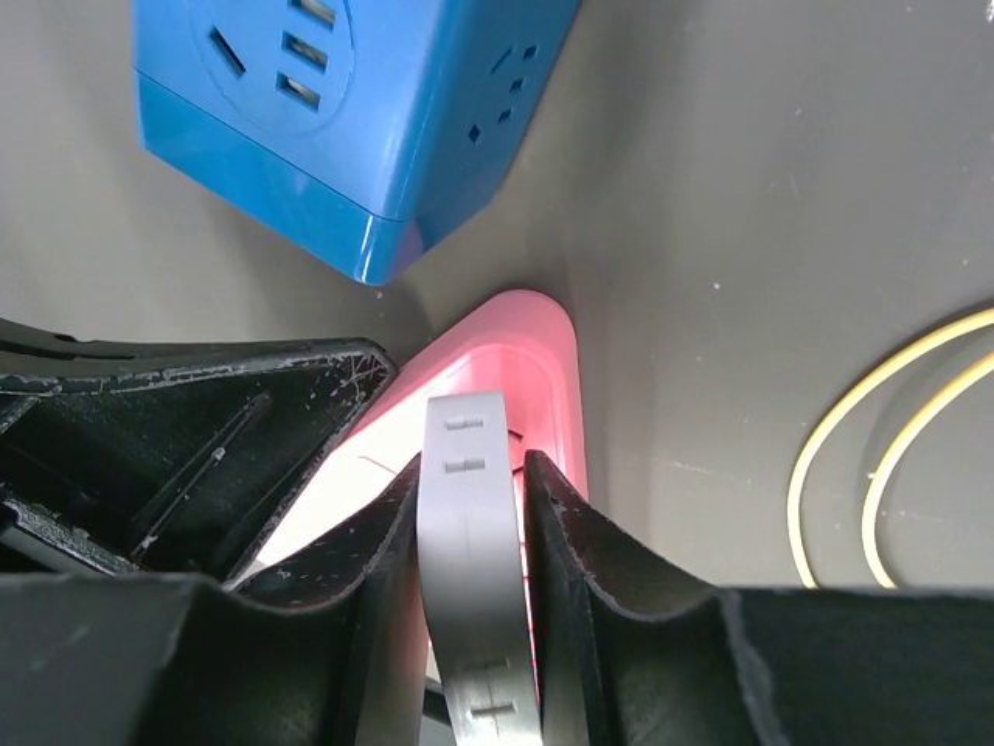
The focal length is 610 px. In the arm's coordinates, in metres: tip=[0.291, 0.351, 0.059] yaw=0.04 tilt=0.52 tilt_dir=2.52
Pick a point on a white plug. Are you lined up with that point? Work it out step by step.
White plug: pixel (471, 575)
Going straight down, the gripper lands at: (543, 375)
Error right in the picture ≈ 0.019 m, after correcting for the viewing angle (in raw pixels, the point is left of the landing spot)
Error up in the picture ≈ 0.015 m, after correcting for the viewing angle (in raw pixels, the point is below the landing spot)
Picture right, in the arm's axes = (cos(yaw), sin(yaw)) = (cos(0.04), sin(0.04)) = (0.999, 0.040)
Picture up, in the arm's axes = (-sin(yaw), cos(yaw)) = (-0.040, 0.999)
Move = error right * picture right + error up * picture up = 0.019 * (0.999, 0.040) + 0.015 * (-0.040, 0.999) = (0.018, 0.016) m
Target = tip + move = (0.291, 0.351) + (0.018, 0.016) = (0.309, 0.367) m
Distance to move = sqrt(0.018^2 + 0.016^2) = 0.024 m
Lined up (within 0.02 m)? 0.024 >= 0.02, so no
